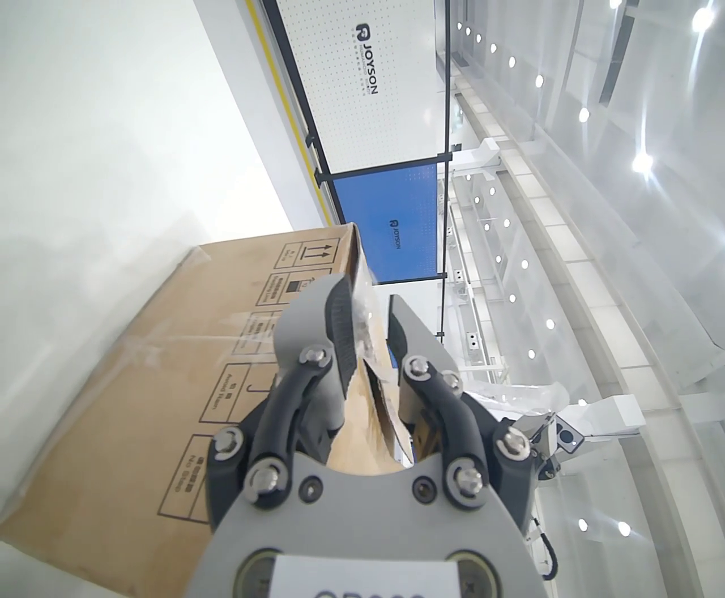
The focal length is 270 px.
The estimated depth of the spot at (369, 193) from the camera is 2488 millimetres.
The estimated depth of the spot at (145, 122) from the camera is 210 millimetres.
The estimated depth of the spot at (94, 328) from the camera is 168 millimetres.
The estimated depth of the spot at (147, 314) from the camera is 194 millimetres.
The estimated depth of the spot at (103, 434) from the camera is 131 millimetres.
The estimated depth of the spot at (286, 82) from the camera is 1856 millimetres.
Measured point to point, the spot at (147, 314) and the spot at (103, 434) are 90 millimetres apart.
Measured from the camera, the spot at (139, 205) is 204 millimetres away.
